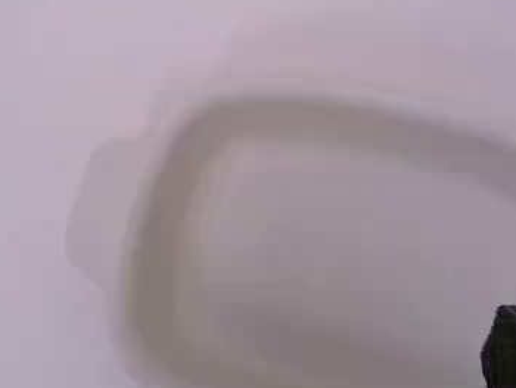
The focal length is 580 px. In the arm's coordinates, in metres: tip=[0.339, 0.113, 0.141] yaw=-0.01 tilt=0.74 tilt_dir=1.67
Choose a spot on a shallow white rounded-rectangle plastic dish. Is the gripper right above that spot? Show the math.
Shallow white rounded-rectangle plastic dish: at (356, 109)
Spot straight below the gripper: (253, 316)
Error right in the image ≈ 0.053 m
Error up in the image ≈ 0.096 m
Image right, in the arm's axes = (cos(yaw), sin(yaw)) = (cos(-0.01), sin(-0.01)) = (1.000, -0.010)
Image up, in the arm's axes = (-sin(yaw), cos(yaw)) = (0.010, 1.000)
Move = error right × image right + error up × image up = 0.053 × (1.000, -0.010) + 0.096 × (0.010, 1.000) = (0.054, 0.095) m
Goal = tip + move = (0.339, 0.113) + (0.054, 0.095) = (0.393, 0.208) m
Distance to move = √(0.054² + 0.095²) = 0.109 m
Lined up (within 0.02 m)? 0.109 ≥ 0.02, so no
